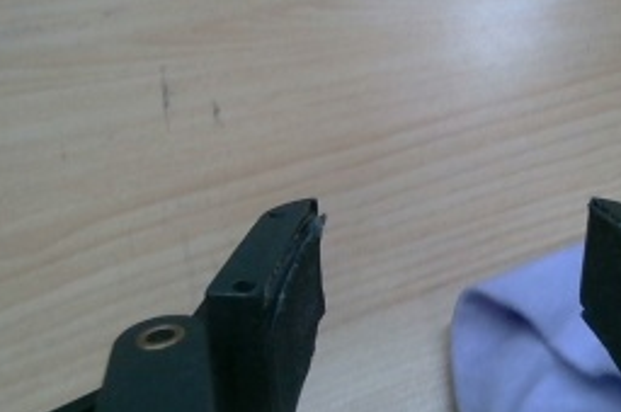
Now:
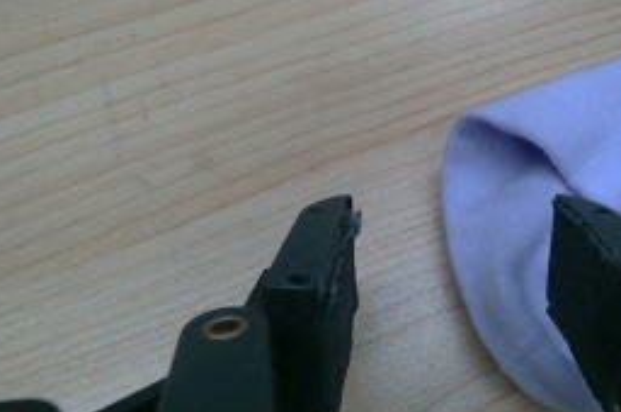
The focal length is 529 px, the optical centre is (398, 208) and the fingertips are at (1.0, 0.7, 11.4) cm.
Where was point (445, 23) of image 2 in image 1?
[455, 197]
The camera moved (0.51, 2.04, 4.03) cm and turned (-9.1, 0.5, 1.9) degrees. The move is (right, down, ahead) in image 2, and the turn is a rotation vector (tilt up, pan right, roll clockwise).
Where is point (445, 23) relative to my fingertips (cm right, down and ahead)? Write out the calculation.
In image 1: (455, 197)
Lens distortion: small
Without the rotation = (455, 197) rotated by (9.1, -0.5, -1.9) degrees = (449, 110)
Shift in y = 110 − 23 = 87 px
Pixels from centre = 110 − 208 = -98 px
Depth = (focal length × move down − pixels from centre × move ahead) / shift = (529 × 2.04 − (-98) × 4.03) / 87 = (1079.16 − (-394.94)) / 87 = 1474.1 / 87 = 16.9 cm
Right of the camera = (x − centre x) × depth / focal length = (445 − 398) × 16.9 / 529 = 1.5 cm
Down from the camera = (y − centre y) × depth / focal length = (23 − 208) × 16.9 / 529 = -5.9 cm
Offset = (right, down, depth) − fingertips = (1.5, -5.9, 16.9) − (1.0, 0.7, 11.4) = (0.5, -6.6, 5.5) cm
Would the fingertips close on that exact spot? no
